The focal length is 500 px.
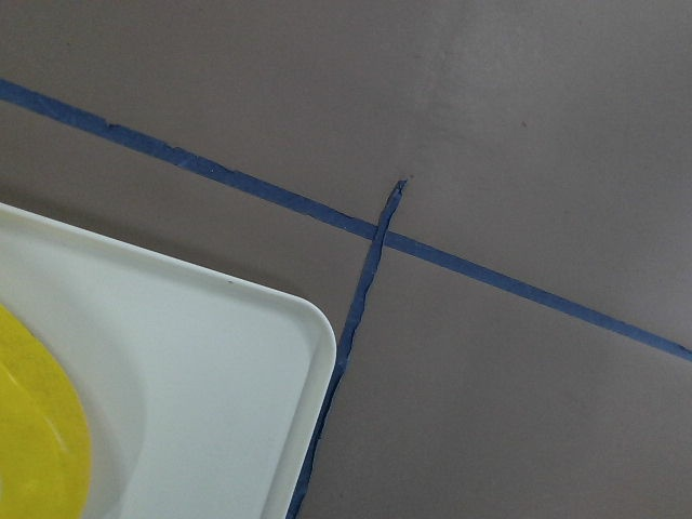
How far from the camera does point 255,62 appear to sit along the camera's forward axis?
0.29 metres

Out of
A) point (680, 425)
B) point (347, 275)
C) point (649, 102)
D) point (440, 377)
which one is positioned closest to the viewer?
point (347, 275)

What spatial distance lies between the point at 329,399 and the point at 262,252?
0.329ft

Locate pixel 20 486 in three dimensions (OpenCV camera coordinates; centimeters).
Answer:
(-16.0, 11.0, 24.4)

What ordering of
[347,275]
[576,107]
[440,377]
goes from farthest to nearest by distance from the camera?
1. [576,107]
2. [440,377]
3. [347,275]

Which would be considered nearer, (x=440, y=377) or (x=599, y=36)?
(x=440, y=377)

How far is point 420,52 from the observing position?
1.059 ft

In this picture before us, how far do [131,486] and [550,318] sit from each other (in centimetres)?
29.4

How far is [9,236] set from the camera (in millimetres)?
248

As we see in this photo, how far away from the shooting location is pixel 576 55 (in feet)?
1.20

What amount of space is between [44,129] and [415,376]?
0.26 m

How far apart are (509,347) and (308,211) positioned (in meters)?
0.17

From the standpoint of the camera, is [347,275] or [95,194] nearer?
[95,194]

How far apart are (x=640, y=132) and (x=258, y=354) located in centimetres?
33.4

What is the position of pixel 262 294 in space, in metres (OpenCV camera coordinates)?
(-0.048, 0.018, 0.288)

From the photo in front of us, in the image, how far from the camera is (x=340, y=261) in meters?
0.31

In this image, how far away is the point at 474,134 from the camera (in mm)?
339

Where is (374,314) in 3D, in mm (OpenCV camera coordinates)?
(18, 33, 320)

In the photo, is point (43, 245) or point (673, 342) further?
point (673, 342)

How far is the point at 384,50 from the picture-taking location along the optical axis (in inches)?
12.38

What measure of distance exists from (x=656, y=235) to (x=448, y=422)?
9.01 inches

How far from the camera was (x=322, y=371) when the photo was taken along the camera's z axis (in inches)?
11.89

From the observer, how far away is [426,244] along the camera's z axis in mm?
330
